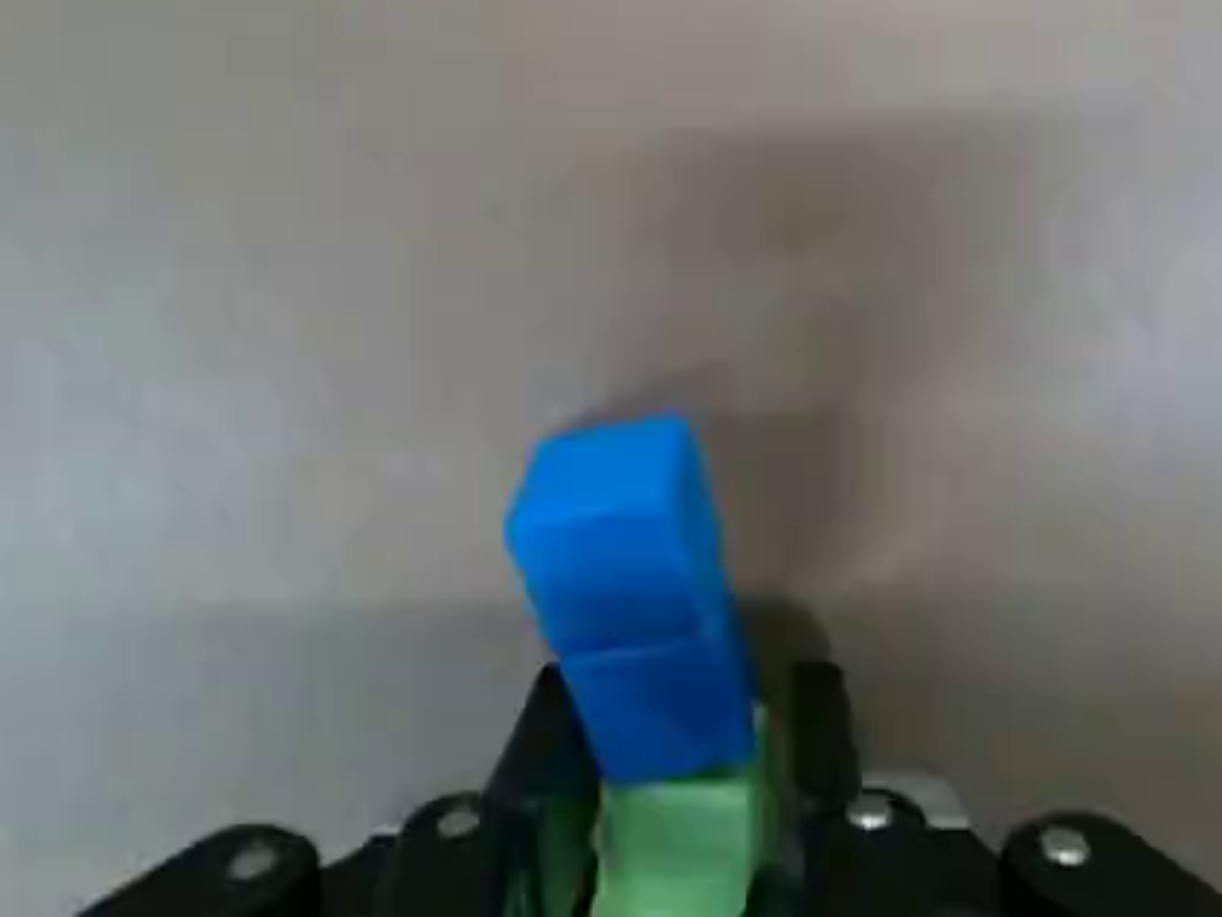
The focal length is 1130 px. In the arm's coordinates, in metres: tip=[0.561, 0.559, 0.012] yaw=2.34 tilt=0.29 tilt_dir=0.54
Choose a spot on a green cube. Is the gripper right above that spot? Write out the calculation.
Green cube: pixel (669, 866)
Where the gripper would land: (699, 711)
Offset right in the image ≈ 0.001 m
Offset up in the image ≈ 0.005 m, ignoring height (the point only appears below the landing spot because of the viewpoint)
Image right, in the arm's axes = (cos(yaw), sin(yaw)) = (cos(2.34), sin(2.34)) = (-0.696, 0.718)
Image up, in the arm's axes = (-sin(yaw), cos(yaw)) = (-0.718, -0.696)
Move = offset right × image right + offset up × image up = 0.001 × (-0.696, 0.718) + 0.005 × (-0.718, -0.696) = (-0.004, -0.003) m
Target = tip + move = (0.561, 0.559) + (-0.004, -0.003) = (0.557, 0.556) m
Length of the move = √((-0.004)² + (-0.003)²) = 0.005 m
Lined up (within 0.02 m)? 0.005 < 0.02, so yes
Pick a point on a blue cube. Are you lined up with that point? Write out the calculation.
Blue cube: pixel (628, 593)
Where the gripper would land: (699, 711)
Offset right in the image ≈ -0.003 m
Offset up in the image ≈ 0.038 m
Image right, in the arm's axes = (cos(yaw), sin(yaw)) = (cos(2.34), sin(2.34)) = (-0.696, 0.718)
Image up, in the arm's axes = (-sin(yaw), cos(yaw)) = (-0.718, -0.696)
Move = offset right × image right + offset up × image up = -0.003 × (-0.696, 0.718) + 0.038 × (-0.718, -0.696) = (-0.025, -0.029) m
Target = tip + move = (0.561, 0.559) + (-0.025, -0.029) = (0.536, 0.530) m
Length of the move = √((-0.025)² + (-0.029)²) = 0.038 m
Lined up (within 0.02 m)? 0.038 ≥ 0.02, so no
